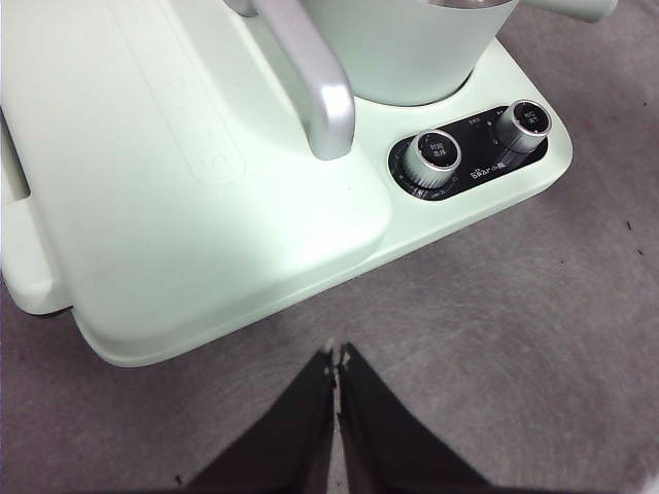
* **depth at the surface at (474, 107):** 0.344 m
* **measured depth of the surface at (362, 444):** 0.081 m
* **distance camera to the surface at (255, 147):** 0.251 m
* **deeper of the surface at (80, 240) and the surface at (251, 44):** the surface at (251, 44)
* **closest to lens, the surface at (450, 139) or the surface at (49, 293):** the surface at (49, 293)
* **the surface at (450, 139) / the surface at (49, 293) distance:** 0.237 m
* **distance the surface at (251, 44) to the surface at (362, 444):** 0.261 m
